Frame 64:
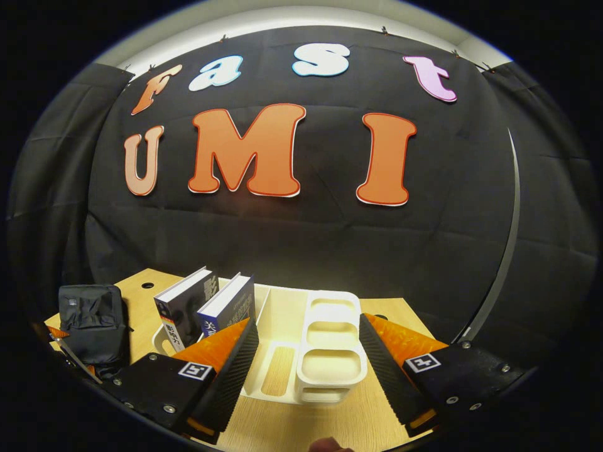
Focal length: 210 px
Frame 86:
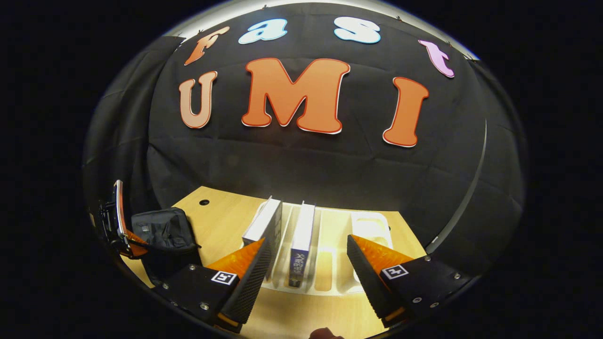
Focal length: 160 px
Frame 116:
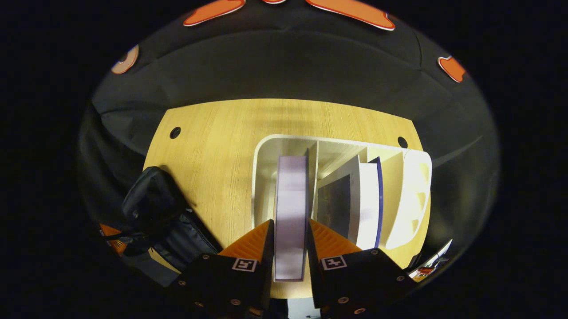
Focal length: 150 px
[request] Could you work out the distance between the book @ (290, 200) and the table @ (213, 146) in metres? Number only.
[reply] 0.358
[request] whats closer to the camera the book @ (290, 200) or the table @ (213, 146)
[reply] book
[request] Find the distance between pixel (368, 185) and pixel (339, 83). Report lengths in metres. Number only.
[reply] 0.333
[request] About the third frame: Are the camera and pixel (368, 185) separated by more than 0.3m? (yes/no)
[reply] No
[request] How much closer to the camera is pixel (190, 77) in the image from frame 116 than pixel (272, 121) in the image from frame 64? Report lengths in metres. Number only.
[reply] 0.197
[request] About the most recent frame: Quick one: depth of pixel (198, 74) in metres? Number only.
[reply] 0.270
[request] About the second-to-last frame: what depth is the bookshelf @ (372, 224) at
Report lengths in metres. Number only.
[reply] 0.337
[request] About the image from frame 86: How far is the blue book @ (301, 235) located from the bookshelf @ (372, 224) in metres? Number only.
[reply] 0.209
